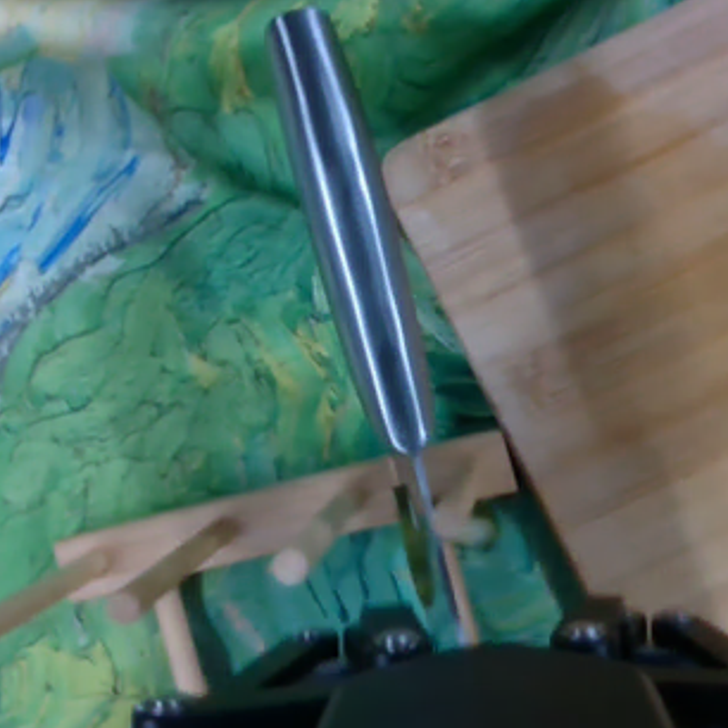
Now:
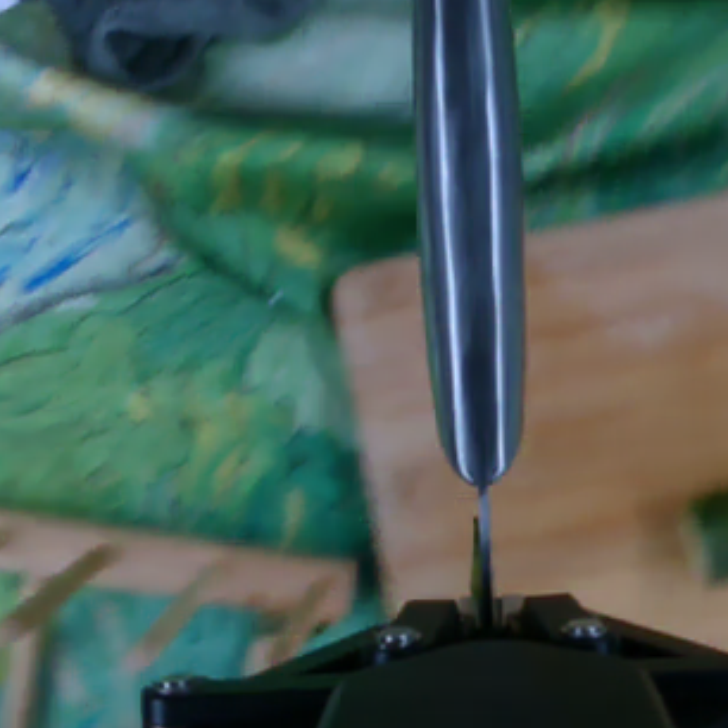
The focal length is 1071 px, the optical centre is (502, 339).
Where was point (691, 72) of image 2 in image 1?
out of view
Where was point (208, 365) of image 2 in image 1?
[265, 304]
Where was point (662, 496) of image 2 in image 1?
out of view
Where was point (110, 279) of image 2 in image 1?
[130, 231]
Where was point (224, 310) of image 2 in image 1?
[268, 238]
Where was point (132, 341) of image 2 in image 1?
[171, 299]
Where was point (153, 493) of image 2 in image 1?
[251, 461]
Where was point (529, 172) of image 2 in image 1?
out of view
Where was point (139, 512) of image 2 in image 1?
[233, 490]
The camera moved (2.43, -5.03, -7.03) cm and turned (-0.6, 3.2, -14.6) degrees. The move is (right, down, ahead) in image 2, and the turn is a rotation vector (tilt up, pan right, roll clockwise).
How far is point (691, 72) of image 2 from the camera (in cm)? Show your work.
In image 1: out of view, so can't triangulate
Estimated depth ≈ 41.0 cm
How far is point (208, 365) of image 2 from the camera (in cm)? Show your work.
In image 1: (265, 304)
Lens distortion: small
Without the rotation = (265, 304) rotated by (0.6, -3.2, 14.6) degrees = (220, 225)
Shift in y = 225 − 365 = -140 px
Pixels from centre = 225 − 339 = -114 px
Depth = (focal length × move down − pixels from centre × move ahead) ÷ shift = (1071 × (-5.03) − (-114) × (-7.03)) ÷ (-140) = (-5387.13 − 801.42) ÷ (-140) = -6188.55 ÷ (-140) = 44.2 cm
